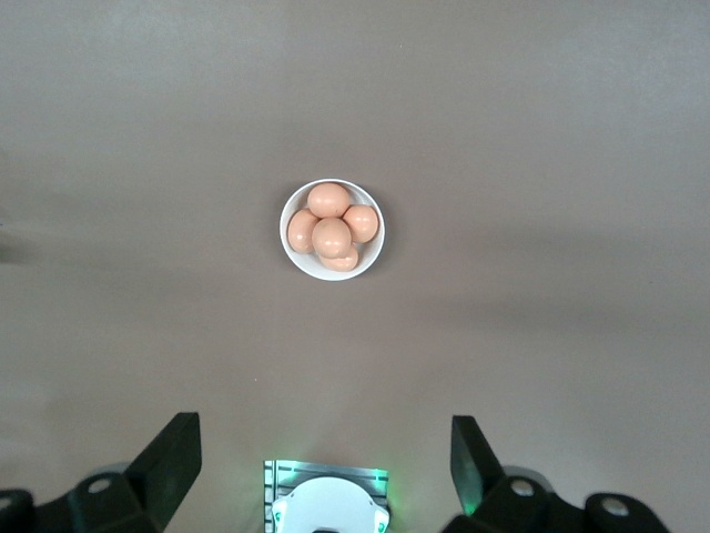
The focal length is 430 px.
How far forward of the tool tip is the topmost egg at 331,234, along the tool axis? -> 303mm
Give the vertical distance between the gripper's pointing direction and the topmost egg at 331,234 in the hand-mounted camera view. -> 61mm up
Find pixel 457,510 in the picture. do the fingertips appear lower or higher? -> higher
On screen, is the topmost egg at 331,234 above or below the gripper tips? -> above
